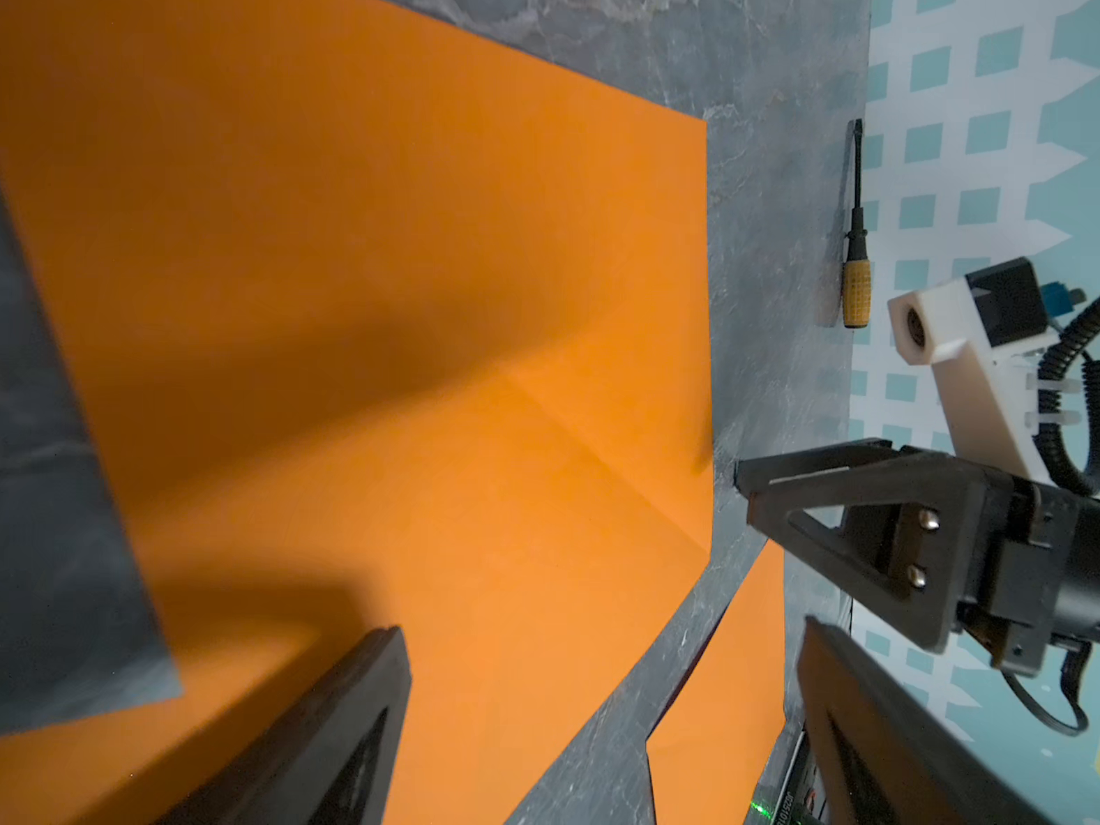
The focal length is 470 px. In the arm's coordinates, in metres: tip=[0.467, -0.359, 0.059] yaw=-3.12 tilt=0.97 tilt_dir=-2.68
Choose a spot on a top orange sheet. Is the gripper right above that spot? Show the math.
Top orange sheet: pixel (363, 236)
Where the gripper would land: (471, 595)
Offset right in the image ≈ -0.024 m
Offset up in the image ≈ 0.080 m
Image right, in the arm's axes = (cos(yaw), sin(yaw)) = (cos(-3.12), sin(-3.12)) = (-1.000, -0.022)
Image up, in the arm's axes = (-sin(yaw), cos(yaw)) = (0.022, -1.000)
Move = offset right × image right + offset up × image up = -0.024 × (-1.000, -0.022) + 0.080 × (0.022, -1.000) = (0.026, -0.079) m
New position = tip + move = (0.467, -0.359) + (0.026, -0.079) = (0.493, -0.438) m
Length of the move = √(0.026² + (-0.079)²) = 0.083 m
Lined up (within 0.02 m)? 0.083 ≥ 0.02, so no
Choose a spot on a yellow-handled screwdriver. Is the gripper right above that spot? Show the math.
Yellow-handled screwdriver: pixel (856, 277)
Where the gripper would land: (471, 595)
Offset right in the image ≈ 0.394 m
Offset up in the image ≈ 0.110 m
Image right, in the arm's axes = (cos(yaw), sin(yaw)) = (cos(-3.12), sin(-3.12)) = (-1.000, -0.022)
Image up, in the arm's axes = (-sin(yaw), cos(yaw)) = (0.022, -1.000)
Move = offset right × image right + offset up × image up = 0.394 × (-1.000, -0.022) + 0.110 × (0.022, -1.000) = (-0.392, -0.119) m
New position = tip + move = (0.467, -0.359) + (-0.392, -0.119) = (0.075, -0.478) m
Length of the move = √((-0.392)² + (-0.119)²) = 0.410 m
Lined up (within 0.02 m)? 0.410 ≥ 0.02, so no
